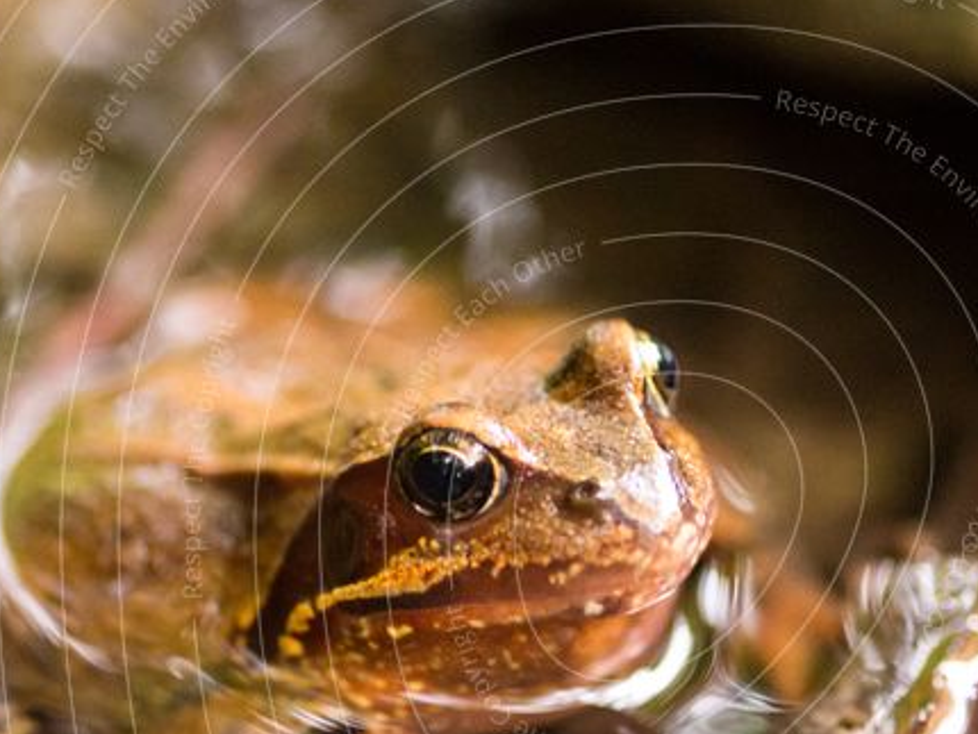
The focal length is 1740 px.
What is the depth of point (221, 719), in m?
0.094
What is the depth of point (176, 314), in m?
0.099
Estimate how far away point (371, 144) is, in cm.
10.0
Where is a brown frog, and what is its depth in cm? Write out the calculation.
Pixel: (333, 569)
Opposite edges: (12, 691), (688, 432)
Size in the image = sqrt((688 - 12)**2 + (691 - 432)**2) = 724 px
Physical size ~ 3.9 cm
Distance = focal length * physical size / size in the image = 1740 * 3.9 / 724 = 9.4 cm
